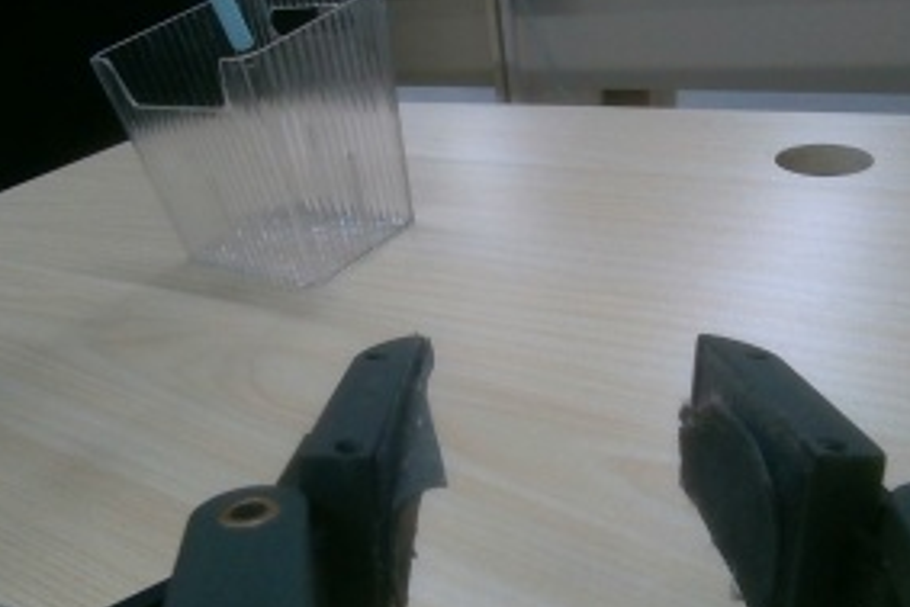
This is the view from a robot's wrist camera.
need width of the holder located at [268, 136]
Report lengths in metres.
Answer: 0.129
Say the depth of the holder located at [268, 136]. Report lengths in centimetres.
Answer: 28.0
